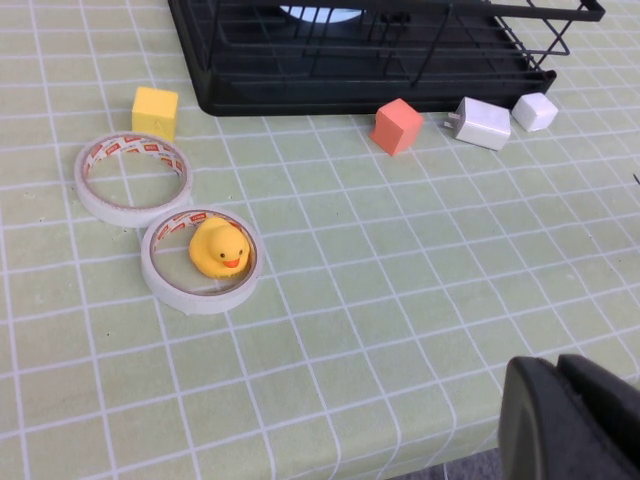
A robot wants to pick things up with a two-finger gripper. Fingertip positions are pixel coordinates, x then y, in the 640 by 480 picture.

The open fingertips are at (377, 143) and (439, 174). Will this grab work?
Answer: No

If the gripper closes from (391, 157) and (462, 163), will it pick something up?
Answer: No

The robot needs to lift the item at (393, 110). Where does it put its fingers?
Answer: [[362, 120], [421, 151]]

